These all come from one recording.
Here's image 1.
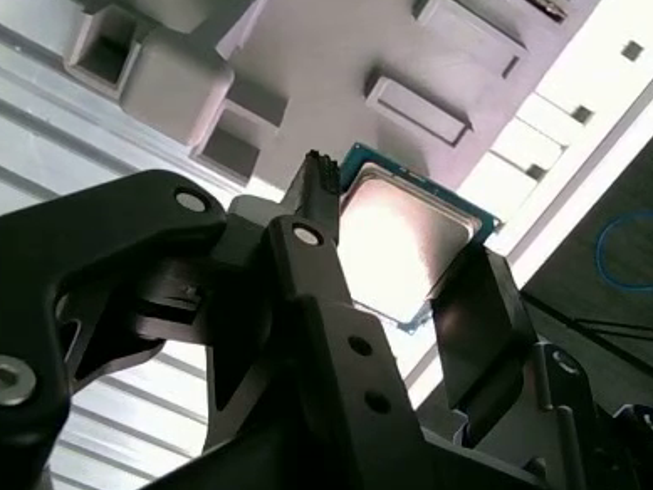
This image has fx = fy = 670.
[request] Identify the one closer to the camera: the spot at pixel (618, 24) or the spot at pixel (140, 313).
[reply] spot at pixel (140, 313)
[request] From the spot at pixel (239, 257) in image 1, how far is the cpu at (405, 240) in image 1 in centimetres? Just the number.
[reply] 6.0
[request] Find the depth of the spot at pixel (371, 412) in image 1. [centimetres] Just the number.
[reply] 8.0
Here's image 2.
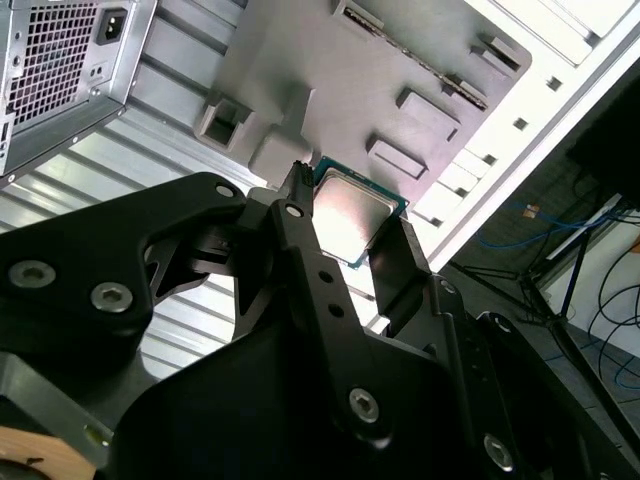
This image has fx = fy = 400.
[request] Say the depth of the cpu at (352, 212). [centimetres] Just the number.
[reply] 16.0
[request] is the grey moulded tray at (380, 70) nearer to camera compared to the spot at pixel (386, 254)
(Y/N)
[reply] N
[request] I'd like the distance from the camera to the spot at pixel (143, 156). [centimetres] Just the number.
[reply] 37.7
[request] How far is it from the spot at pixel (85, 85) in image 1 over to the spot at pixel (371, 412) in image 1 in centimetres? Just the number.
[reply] 33.7
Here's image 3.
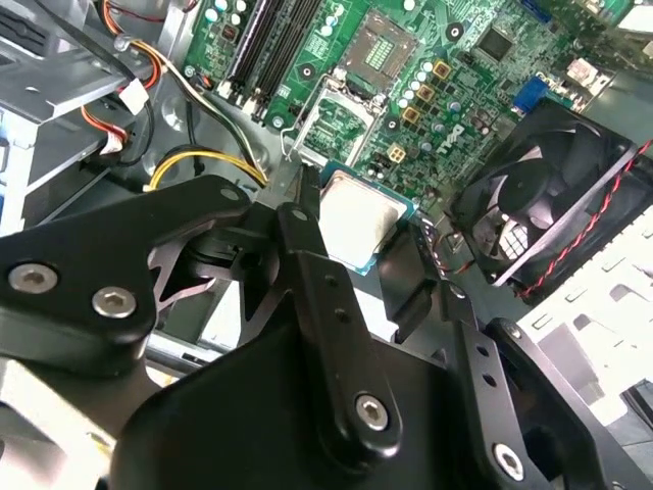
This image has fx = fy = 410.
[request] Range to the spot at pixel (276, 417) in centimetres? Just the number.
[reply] 6.4
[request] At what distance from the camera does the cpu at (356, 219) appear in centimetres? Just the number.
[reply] 15.3
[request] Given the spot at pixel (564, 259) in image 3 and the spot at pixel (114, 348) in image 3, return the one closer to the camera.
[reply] spot at pixel (114, 348) in image 3
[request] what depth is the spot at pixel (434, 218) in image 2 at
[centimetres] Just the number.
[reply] 41.1
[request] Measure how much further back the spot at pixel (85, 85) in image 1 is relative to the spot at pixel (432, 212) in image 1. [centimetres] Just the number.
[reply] 20.9
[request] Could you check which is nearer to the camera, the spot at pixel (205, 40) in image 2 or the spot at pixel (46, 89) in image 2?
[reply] spot at pixel (46, 89) in image 2
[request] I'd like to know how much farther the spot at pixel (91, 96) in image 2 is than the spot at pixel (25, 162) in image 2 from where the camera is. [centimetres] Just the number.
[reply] 7.6
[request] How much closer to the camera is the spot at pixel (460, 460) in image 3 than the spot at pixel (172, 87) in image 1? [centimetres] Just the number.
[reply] 14.6
